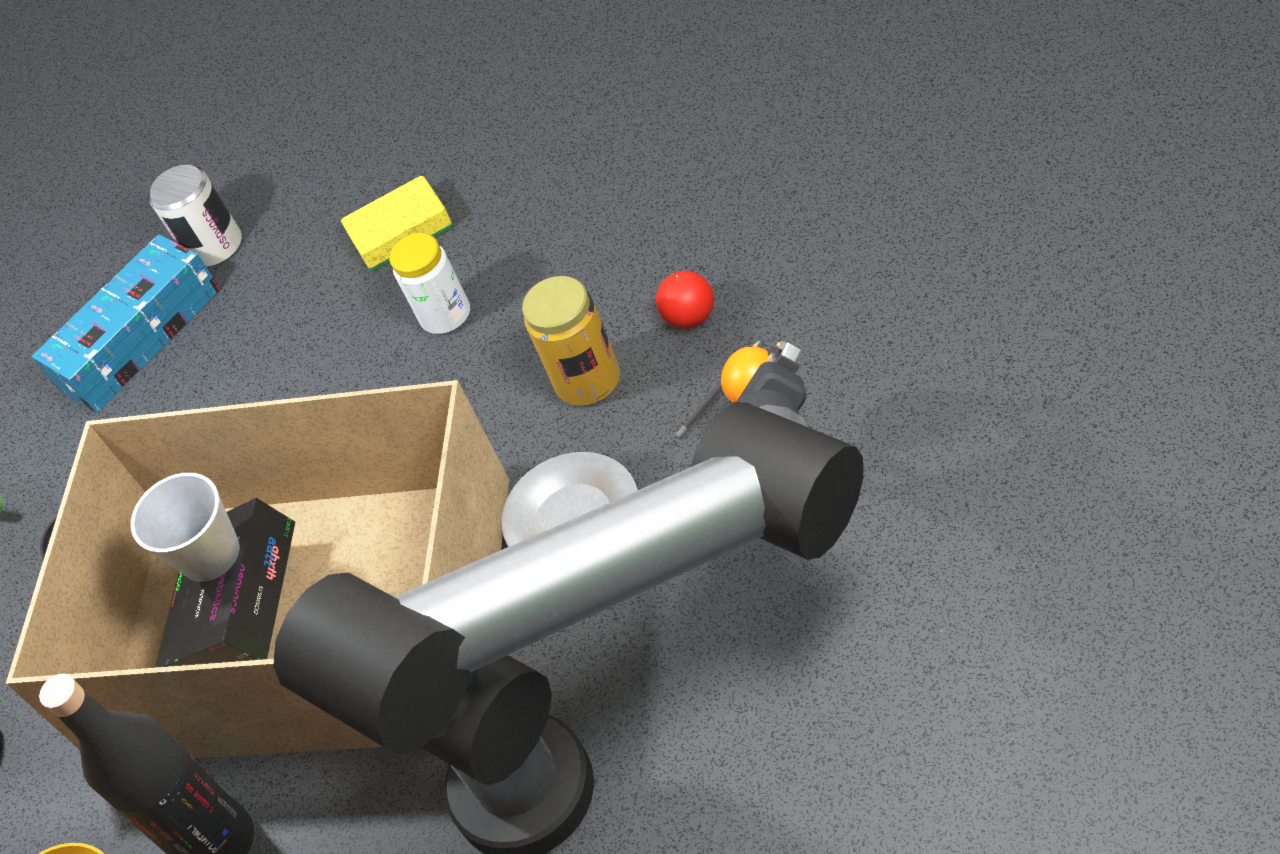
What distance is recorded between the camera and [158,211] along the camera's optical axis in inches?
79.71

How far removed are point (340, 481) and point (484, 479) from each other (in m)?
0.185

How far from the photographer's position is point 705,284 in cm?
182.2

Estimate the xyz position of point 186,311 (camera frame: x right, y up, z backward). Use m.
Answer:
(-0.541, 0.138, -2.037)

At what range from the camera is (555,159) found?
2064mm

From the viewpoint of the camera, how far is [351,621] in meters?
1.268

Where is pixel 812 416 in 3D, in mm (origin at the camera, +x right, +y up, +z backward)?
(176, 11, -1741)

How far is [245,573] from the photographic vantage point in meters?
1.679

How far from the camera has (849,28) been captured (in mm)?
2078

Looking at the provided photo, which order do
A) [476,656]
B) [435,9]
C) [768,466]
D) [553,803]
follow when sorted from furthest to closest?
[435,9] > [553,803] > [768,466] > [476,656]

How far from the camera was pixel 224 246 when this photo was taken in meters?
2.079

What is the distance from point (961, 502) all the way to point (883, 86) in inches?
23.53

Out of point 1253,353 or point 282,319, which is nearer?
point 1253,353

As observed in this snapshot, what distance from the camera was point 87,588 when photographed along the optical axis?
1.705 metres

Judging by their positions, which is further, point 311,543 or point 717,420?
point 311,543

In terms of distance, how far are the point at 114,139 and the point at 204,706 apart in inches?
39.75

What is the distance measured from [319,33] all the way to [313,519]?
2.696 feet

